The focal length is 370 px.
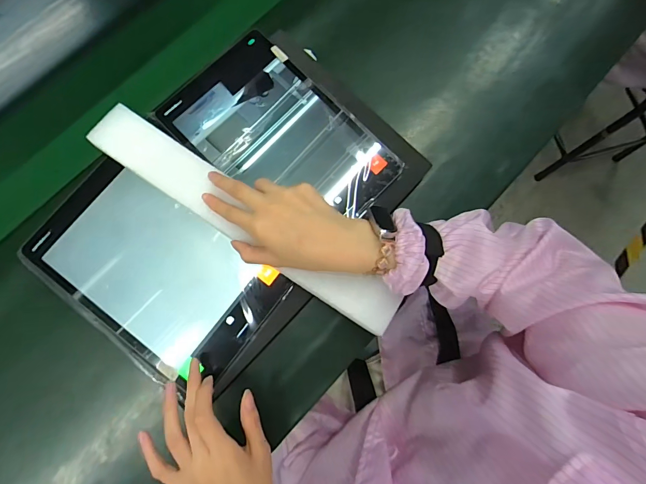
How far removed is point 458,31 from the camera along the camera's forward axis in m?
0.49

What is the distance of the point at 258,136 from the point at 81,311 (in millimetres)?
286

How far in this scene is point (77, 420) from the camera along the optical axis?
0.42 meters

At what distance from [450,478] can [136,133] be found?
1.471 feet

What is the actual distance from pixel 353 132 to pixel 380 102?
3.41 inches

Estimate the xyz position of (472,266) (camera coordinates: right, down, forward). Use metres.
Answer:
(0.137, 0.021, 0.342)

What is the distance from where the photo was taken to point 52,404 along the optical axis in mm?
422

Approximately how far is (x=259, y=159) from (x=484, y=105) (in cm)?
31.8

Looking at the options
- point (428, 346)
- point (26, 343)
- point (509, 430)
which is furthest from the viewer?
point (428, 346)

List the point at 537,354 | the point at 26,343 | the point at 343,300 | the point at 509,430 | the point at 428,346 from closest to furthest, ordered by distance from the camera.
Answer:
the point at 509,430 → the point at 537,354 → the point at 343,300 → the point at 26,343 → the point at 428,346

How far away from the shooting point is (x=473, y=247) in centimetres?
34.1

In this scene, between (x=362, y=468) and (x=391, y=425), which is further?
(x=391, y=425)

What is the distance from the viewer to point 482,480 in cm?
25.8

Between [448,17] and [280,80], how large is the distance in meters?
0.26

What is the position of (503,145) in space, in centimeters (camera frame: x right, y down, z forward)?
(24.5, -13.3, 50.1)

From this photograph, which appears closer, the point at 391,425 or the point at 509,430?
the point at 509,430

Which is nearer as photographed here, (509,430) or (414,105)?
(509,430)

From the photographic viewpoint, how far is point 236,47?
17.65 inches

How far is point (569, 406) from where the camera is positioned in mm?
230

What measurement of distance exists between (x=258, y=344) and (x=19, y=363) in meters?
0.29

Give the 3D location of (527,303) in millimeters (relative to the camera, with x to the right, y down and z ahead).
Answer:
(178, 52, 329)

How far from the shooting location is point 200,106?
440 mm

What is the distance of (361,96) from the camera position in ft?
1.61
